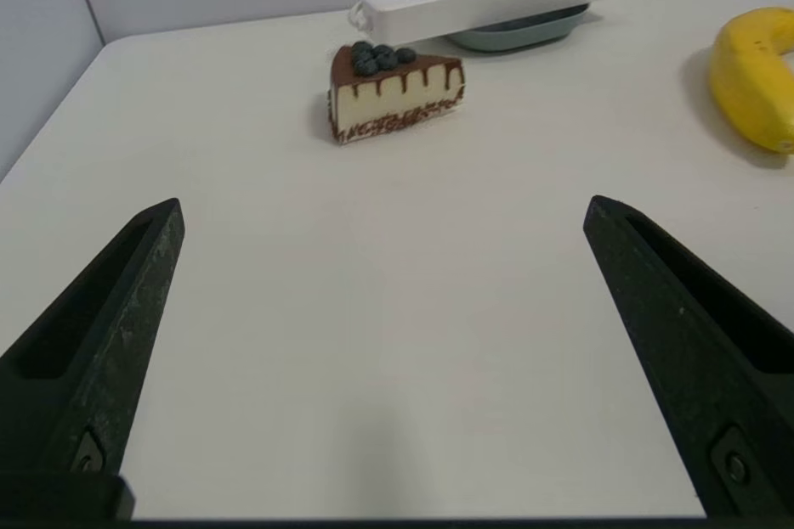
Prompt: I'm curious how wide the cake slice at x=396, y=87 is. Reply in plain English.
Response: A grasp on the cake slice at x=396, y=87 requires a jaw opening of about 5.7 centimetres.

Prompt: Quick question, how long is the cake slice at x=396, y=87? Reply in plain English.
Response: Judging from the image, the cake slice at x=396, y=87 is about 9.5 centimetres long.

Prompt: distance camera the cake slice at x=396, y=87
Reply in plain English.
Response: In this image, the depth of the cake slice at x=396, y=87 is roughly 36.8 centimetres.

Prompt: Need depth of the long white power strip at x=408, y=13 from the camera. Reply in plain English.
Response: The depth at the long white power strip at x=408, y=13 is 43.1 centimetres.

